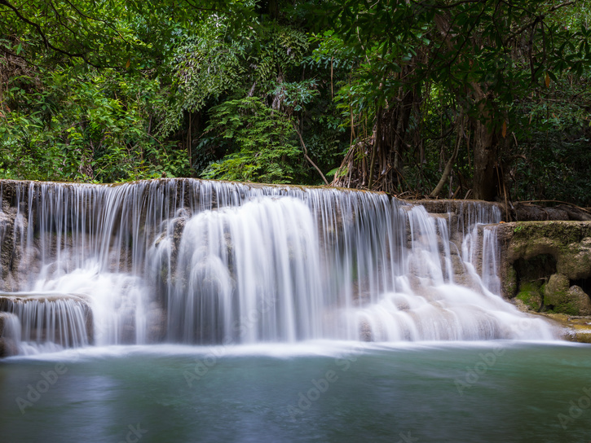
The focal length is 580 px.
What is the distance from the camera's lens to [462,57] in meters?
4.30

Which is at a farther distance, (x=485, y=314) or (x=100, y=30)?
(x=485, y=314)

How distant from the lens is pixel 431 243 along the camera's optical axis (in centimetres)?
1122

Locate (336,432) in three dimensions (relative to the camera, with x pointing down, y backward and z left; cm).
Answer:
(156, -427, -30)

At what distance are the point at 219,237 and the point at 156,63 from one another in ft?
13.5

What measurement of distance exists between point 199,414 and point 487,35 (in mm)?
3615

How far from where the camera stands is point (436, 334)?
9247 millimetres

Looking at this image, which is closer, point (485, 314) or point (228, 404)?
point (228, 404)

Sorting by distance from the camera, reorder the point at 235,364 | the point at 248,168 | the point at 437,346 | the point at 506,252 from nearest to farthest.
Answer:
the point at 235,364 → the point at 437,346 → the point at 506,252 → the point at 248,168

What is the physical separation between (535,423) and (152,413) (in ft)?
9.99

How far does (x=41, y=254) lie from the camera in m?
9.75

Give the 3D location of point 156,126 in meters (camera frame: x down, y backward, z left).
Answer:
(-3.17, -19.16, 4.66)

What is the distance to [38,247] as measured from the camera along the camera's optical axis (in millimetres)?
9765

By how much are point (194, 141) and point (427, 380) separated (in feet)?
48.6

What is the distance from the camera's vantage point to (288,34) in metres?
17.7

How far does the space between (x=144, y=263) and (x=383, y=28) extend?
269 inches

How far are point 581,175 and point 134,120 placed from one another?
38.9 feet

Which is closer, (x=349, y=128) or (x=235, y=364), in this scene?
(x=235, y=364)

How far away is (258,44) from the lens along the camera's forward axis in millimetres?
4704

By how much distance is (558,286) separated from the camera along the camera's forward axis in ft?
33.8

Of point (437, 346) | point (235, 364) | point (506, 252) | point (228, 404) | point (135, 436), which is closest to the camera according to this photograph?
point (135, 436)

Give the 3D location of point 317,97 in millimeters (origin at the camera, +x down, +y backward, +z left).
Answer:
(-3958, -18539, -690)

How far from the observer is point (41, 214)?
390 inches
